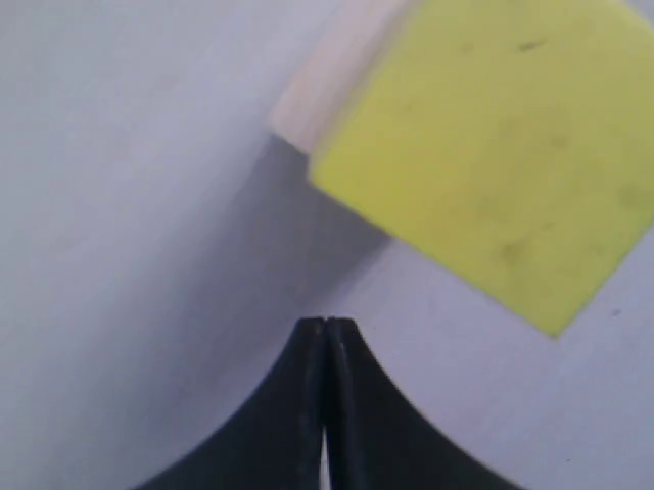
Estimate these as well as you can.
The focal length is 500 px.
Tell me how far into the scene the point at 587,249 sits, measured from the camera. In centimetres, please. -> Roughly 9.7 centimetres
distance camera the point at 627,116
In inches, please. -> Roughly 3.6 inches
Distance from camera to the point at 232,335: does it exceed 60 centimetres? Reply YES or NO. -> NO
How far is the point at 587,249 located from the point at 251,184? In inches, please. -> Roughly 6.3 inches
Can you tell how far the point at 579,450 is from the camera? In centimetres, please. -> Roughly 26.6 centimetres
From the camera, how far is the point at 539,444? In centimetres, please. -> Roughly 26.5 centimetres
